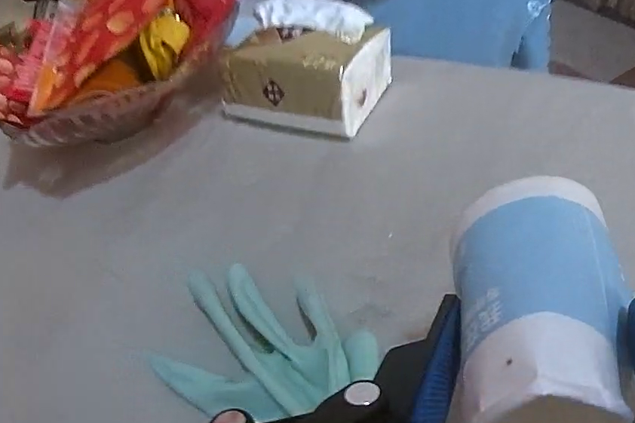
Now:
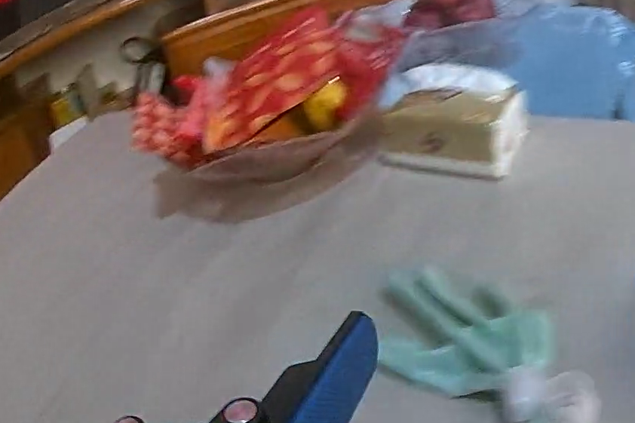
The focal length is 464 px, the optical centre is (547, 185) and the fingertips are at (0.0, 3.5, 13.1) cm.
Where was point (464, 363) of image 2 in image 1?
[266, 405]
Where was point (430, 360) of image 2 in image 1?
[228, 397]
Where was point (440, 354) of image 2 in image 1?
[239, 390]
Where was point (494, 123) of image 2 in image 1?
[344, 69]
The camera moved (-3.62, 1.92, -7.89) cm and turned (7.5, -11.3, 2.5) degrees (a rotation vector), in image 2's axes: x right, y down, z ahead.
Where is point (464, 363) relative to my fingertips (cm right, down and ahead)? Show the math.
Same point in image 1: (266, 405)
Lens distortion: too large to triangulate
Depth ≈ 23.6 cm
Right of the camera ≈ -4.5 cm
Down from the camera ≈ 9.7 cm
From the fingertips = (right, down, depth) - fingertips = (-4.5, 9.7, 23.6) - (0.0, 3.5, 13.1) = (-4.5, 6.2, 10.5) cm
Between the fingers? no
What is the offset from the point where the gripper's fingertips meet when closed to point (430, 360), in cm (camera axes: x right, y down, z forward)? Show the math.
Same point in image 1: (228, 397)
Lens distortion: too large to triangulate
Depth ≈ 23.7 cm
Right of the camera ≈ -6.4 cm
Down from the camera ≈ 9.6 cm
From the fingertips = (right, down, depth) - fingertips = (-6.4, 9.6, 23.7) - (0.0, 3.5, 13.1) = (-6.4, 6.1, 10.6) cm
Between the fingers? no
